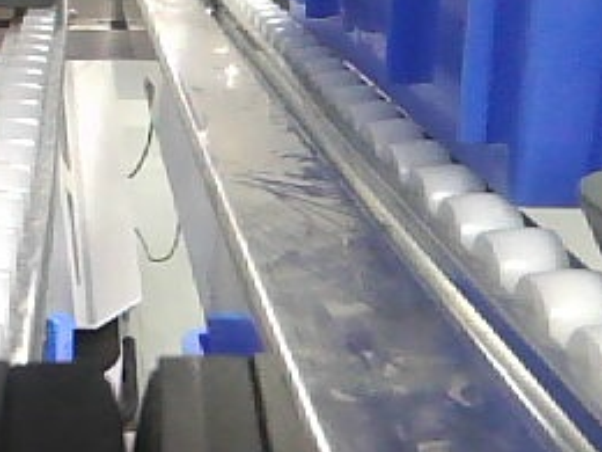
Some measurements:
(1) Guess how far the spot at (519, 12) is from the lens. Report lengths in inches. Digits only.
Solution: 14.7
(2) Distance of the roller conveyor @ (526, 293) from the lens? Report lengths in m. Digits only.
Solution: 0.342
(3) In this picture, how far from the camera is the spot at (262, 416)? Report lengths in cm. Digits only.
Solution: 10.4
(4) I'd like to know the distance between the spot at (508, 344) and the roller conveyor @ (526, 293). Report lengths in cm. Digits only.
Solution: 1.5
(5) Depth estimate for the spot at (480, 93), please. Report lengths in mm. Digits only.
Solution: 411
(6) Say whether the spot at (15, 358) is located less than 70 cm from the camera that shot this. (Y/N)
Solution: Y
